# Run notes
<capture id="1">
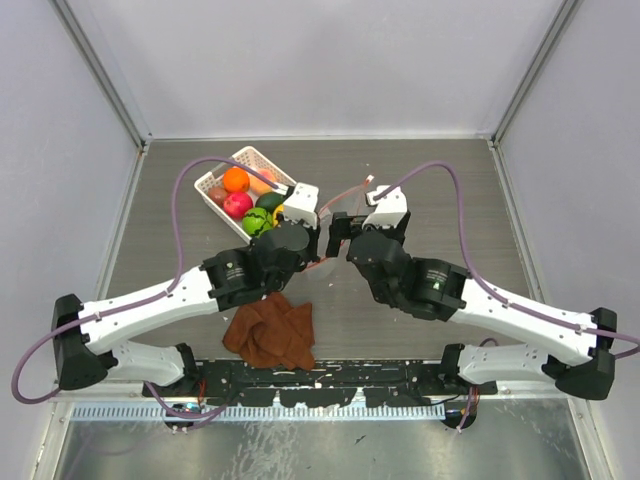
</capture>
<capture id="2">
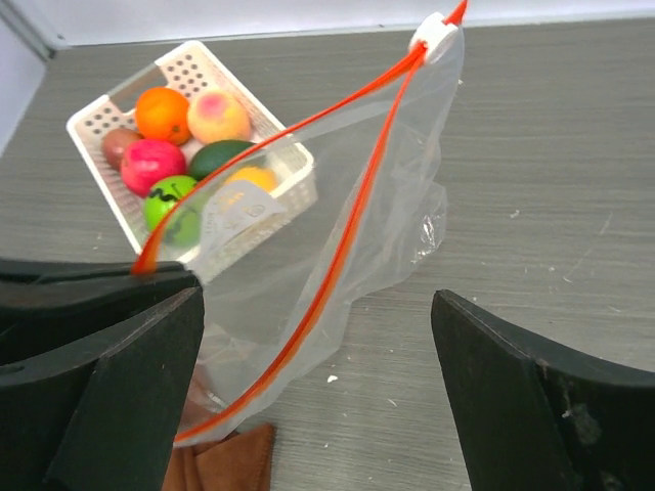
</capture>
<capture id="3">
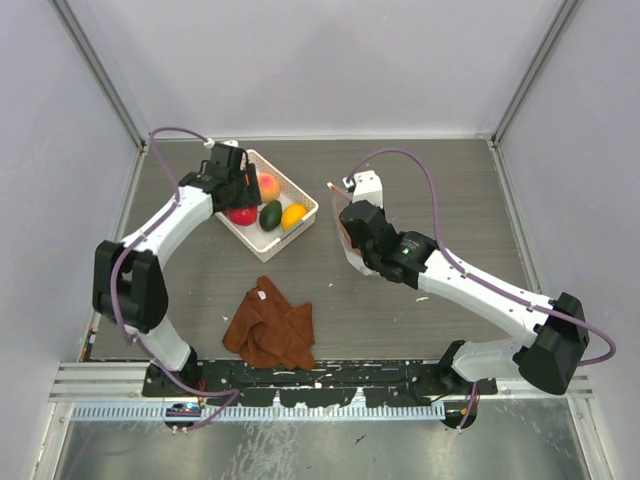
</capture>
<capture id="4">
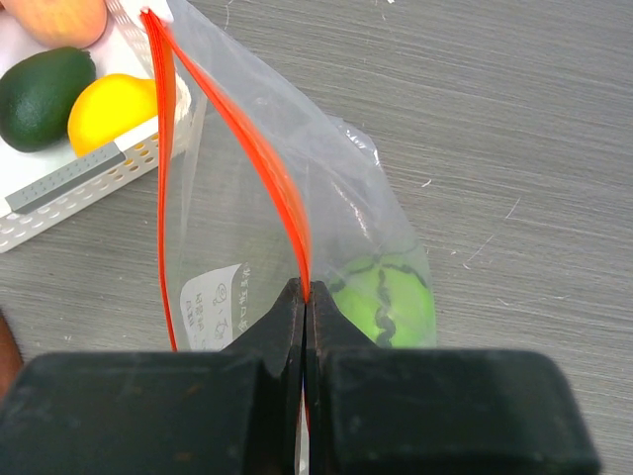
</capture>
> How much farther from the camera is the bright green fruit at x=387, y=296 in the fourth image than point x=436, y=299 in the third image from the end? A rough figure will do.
0.21 m
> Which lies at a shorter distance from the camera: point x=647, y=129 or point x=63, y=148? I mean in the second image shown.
point x=647, y=129
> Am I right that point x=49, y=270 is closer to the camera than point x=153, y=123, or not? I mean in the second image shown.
yes
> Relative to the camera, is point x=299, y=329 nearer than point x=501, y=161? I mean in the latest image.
yes
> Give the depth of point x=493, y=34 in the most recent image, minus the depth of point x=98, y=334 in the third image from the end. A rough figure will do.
0.33 m
